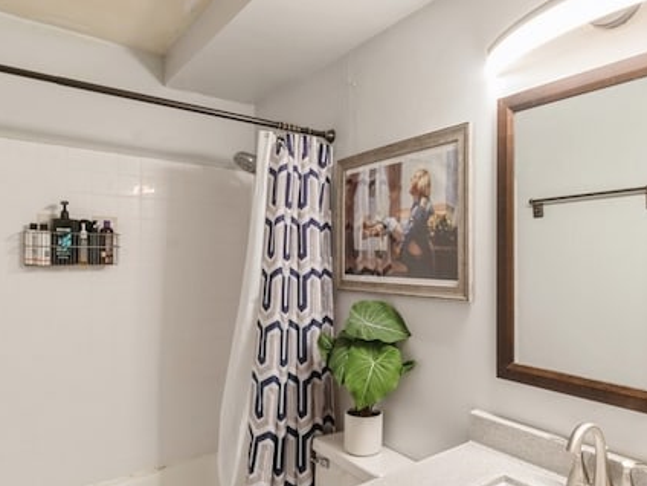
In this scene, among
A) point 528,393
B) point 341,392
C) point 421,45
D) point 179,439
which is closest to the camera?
point 528,393

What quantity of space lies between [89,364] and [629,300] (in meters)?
2.16

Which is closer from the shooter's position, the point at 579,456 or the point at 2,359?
the point at 579,456

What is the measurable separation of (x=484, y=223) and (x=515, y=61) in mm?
476

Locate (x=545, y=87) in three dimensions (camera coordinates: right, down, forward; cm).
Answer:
(61, -42, 122)

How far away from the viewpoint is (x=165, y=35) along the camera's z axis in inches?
86.9

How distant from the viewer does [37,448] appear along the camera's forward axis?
6.75 feet

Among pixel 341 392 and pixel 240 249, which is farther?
pixel 240 249

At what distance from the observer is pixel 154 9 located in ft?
6.51

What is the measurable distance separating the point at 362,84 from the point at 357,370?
1.14 m

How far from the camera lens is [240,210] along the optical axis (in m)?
2.59

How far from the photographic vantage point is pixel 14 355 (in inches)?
79.6

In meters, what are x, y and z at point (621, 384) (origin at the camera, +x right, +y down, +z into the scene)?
(0.71, 0.34, 1.03)

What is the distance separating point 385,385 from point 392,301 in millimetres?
347

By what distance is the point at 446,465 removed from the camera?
119 centimetres

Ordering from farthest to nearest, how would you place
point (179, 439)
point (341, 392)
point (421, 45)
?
point (179, 439)
point (341, 392)
point (421, 45)

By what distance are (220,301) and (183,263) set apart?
0.92ft

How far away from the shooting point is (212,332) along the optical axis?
2491 millimetres

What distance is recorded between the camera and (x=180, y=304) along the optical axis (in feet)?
7.91

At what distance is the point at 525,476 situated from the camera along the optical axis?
1.12m

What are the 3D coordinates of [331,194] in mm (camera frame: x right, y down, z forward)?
(45, -214, 2072)

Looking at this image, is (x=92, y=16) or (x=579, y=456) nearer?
(x=579, y=456)

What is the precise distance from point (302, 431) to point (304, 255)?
27.7 inches
